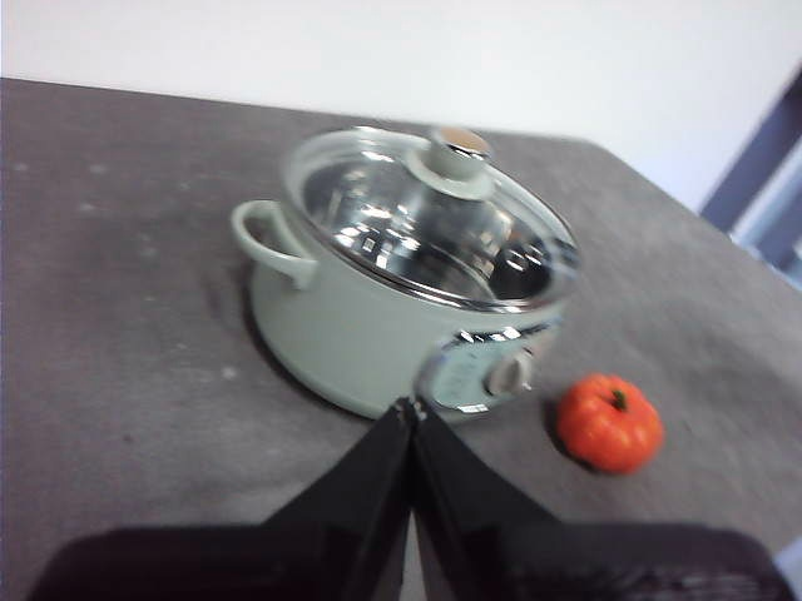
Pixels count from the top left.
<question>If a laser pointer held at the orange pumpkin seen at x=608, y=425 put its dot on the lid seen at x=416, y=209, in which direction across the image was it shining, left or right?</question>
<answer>Left.</answer>
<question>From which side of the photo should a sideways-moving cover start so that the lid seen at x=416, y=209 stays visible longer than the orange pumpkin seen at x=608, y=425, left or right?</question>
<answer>Right.</answer>
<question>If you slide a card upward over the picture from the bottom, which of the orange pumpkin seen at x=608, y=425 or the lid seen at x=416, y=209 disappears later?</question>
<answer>The lid.</answer>
